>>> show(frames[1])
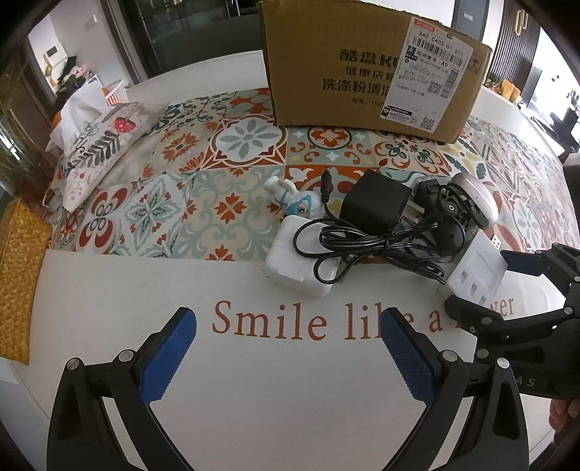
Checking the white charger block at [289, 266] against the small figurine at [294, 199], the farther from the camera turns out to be the small figurine.
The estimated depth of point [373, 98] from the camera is 0.177 m.
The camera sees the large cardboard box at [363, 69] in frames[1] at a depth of 0.150 m.
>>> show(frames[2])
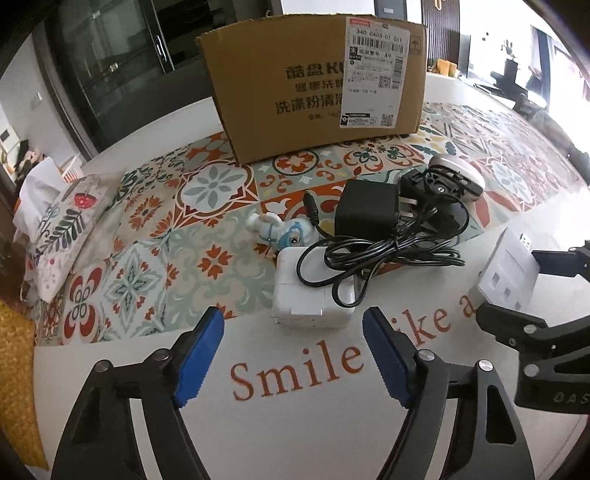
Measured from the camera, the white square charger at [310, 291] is 0.117 m away.
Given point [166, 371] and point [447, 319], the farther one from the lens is point [447, 319].
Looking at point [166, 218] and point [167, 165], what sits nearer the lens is point [166, 218].
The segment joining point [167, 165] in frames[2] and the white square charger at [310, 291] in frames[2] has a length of 0.290 m.
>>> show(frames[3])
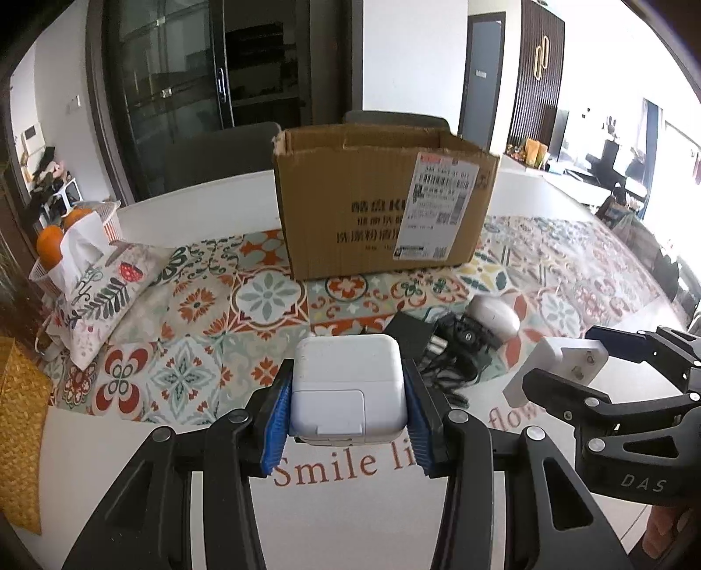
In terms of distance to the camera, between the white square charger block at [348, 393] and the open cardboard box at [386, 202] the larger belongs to the open cardboard box.
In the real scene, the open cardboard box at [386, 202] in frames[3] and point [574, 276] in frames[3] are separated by 0.356 m, point to point.
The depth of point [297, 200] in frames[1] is 0.158 m.
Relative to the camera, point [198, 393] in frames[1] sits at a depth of 0.127 m.
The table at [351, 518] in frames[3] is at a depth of 0.150 m.
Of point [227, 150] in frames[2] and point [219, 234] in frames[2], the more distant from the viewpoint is point [227, 150] in frames[2].
